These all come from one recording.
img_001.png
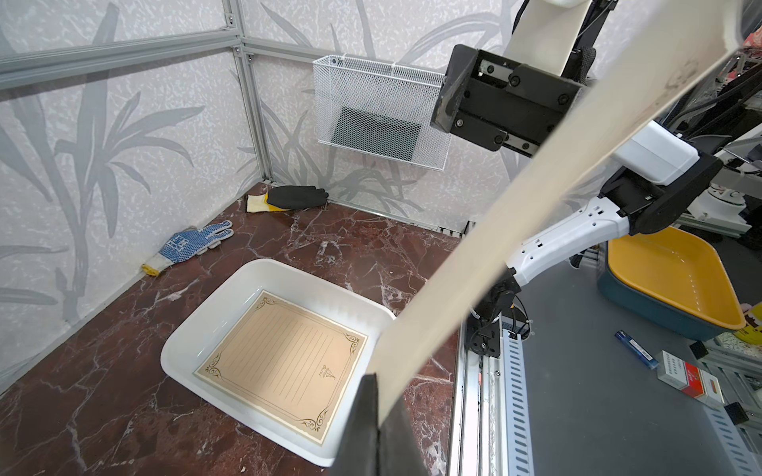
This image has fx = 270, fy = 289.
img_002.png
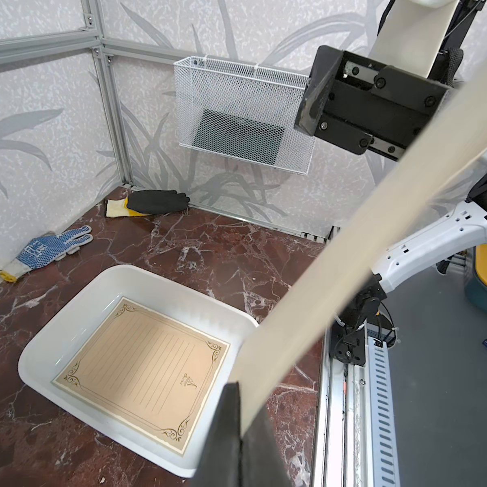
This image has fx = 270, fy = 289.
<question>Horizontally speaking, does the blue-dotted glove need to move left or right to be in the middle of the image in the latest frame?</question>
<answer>right</answer>
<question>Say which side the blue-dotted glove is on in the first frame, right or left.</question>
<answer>left</answer>
